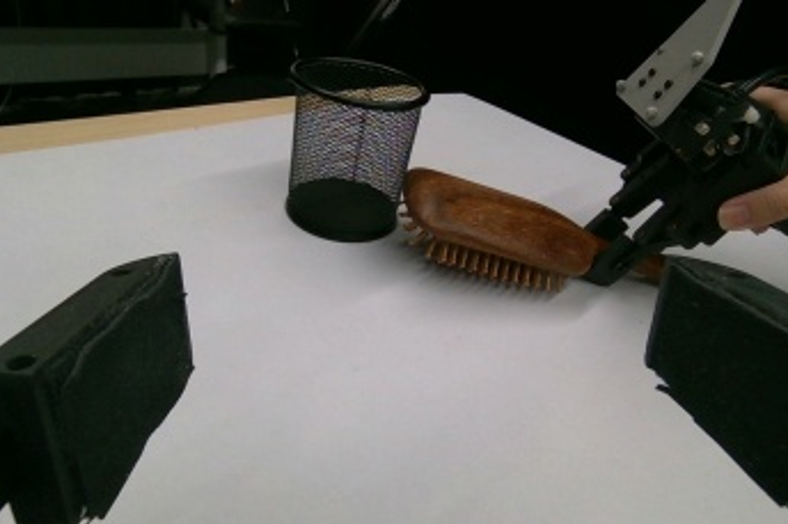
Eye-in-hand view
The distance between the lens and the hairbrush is 31.5 centimeters.
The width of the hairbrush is 5.7 centimeters.
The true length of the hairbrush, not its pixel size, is 13.0 centimeters.
